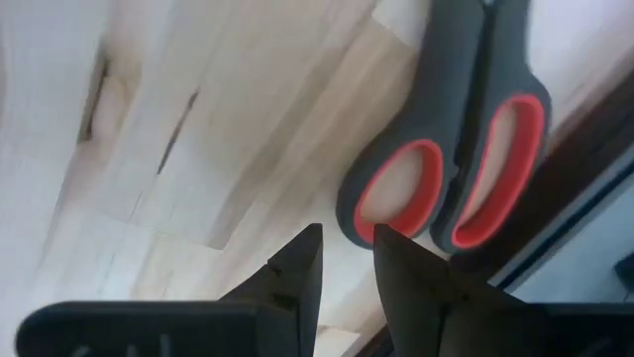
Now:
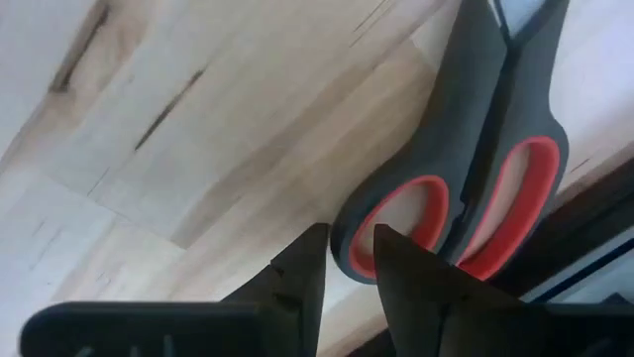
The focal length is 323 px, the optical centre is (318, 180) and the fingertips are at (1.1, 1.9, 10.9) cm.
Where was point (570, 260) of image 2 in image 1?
[565, 203]
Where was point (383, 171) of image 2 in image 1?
[380, 139]
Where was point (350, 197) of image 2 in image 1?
[349, 171]
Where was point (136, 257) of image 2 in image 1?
[181, 265]
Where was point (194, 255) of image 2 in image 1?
[229, 254]
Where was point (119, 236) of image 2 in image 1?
[163, 250]
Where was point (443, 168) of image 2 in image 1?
[434, 129]
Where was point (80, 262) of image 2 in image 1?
[138, 277]
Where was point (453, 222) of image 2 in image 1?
[449, 184]
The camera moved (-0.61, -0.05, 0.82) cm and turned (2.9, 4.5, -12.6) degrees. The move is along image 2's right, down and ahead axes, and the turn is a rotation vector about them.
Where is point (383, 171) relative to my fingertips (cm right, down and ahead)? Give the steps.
In image 1: (380, 139)
Lens distortion: small
Without the rotation = (380, 139) rotated by (-2.9, -4.5, 12.6) degrees = (360, 167)
Shift in x = 360 − 383 = -23 px
Pixels from centre = 360 − 318 = 42 px
Depth = (focal length × move right − pixels from centre × move ahead) ÷ shift = (323 × (-0.61) − 42 × 0.82) ÷ (-23) = (-197.03 − 34.44) ÷ (-23) = -231.47 ÷ (-23) = 10.1 cm
Right of the camera = (x − centre x) × depth ÷ focal length = (383 − 318) × 10.1 ÷ 323 = 2.0 cm
Down from the camera = (y − centre y) × depth ÷ focal length = (171 − 180) × 10.1 ÷ 323 = -0.3 cm
From the fingertips = (right, down, depth) − fingertips = (2.0, -0.3, 10.1) − (1.1, 1.9, 10.9) = (0.9, -2.2, -0.8) cm
Would closing now pinch that exact spot? no
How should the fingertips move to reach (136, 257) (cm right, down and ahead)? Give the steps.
In image 1: (181, 265)
Lens distortion: small
Without the rotation = (181, 265) rotated by (-2.9, -4.5, 12.6) degrees = (130, 250)
Shift in y = 250 − 257 = -7 px, too small to triangulate
Estimated depth ≈ 9.5 cm
Right of the camera = (x − centre x) × depth ÷ focal length = (136 − 318) × 9.5 ÷ 323 = -5.4 cm
Down from the camera = (y − centre y) × depth ÷ focal length = (257 − 180) × 9.5 ÷ 323 = 2.3 cm
From the fingertips = (right, down, depth) − fingertips = (-5.4, 2.3, 9.5) − (1.1, 1.9, 10.9) = (-6.5, 0.4, -1.4) cm
Would closing now pinch that exact spot? no
